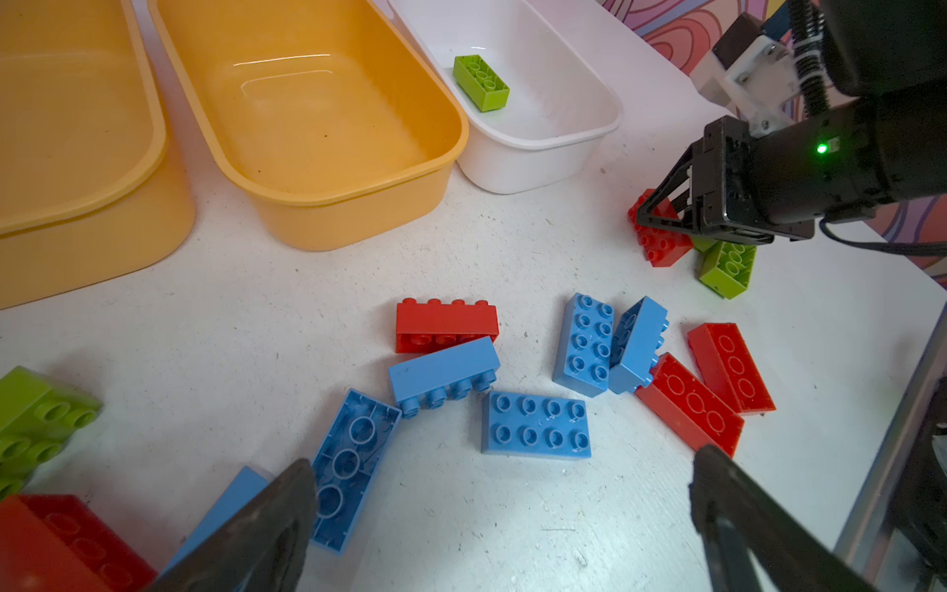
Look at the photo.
What's the physical length of the blue brick at (x=530, y=426) (millimetres)? A rough figure will do. Digits only. -> 66
Measure the straight-line distance from the lime green lego at (x=475, y=77) to the blue brick at (x=530, y=426). In millimetres, please. A rough figure will do. Digits only. -> 335
For my depth test, please say which of the yellow container at (x=333, y=126) and the blue brick at (x=530, y=426) is the farther object. -> yellow container
Find the depth of the lime green lego at (x=475, y=77). In millimetres, please. A rough figure will do. Digits only. -> 359
